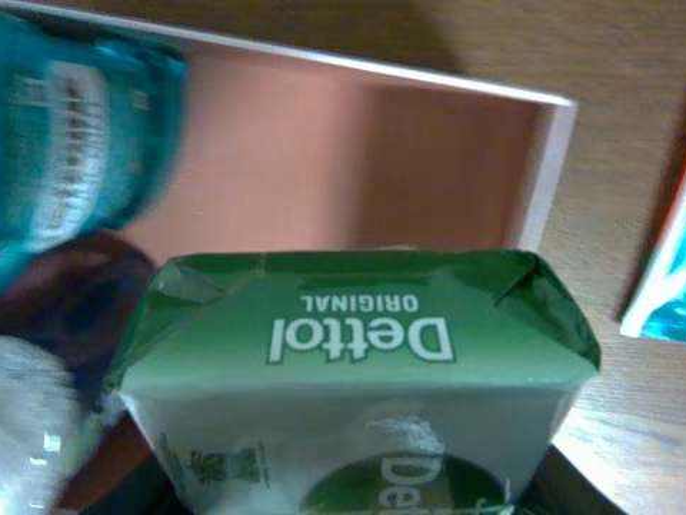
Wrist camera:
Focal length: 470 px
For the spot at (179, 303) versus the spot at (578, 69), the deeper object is the spot at (578, 69).
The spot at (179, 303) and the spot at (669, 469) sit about 33 cm from each other.
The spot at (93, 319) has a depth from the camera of 20 cm.
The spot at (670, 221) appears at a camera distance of 22 cm.
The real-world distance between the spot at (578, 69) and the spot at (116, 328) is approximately 24 cm.
